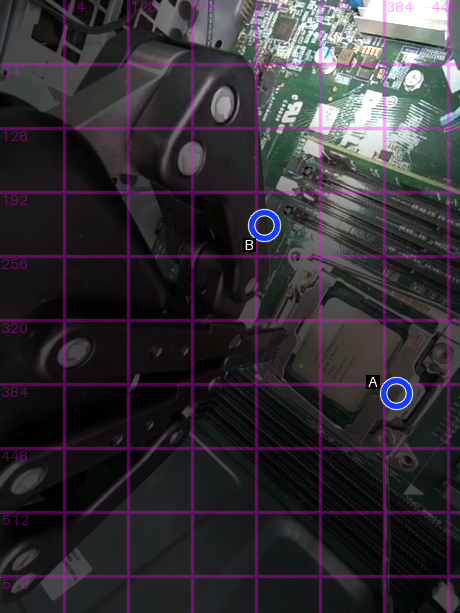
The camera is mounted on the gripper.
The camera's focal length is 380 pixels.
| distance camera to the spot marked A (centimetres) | 16.3 |
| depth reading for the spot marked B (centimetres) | 10.7 |
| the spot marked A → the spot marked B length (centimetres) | 10.3 |
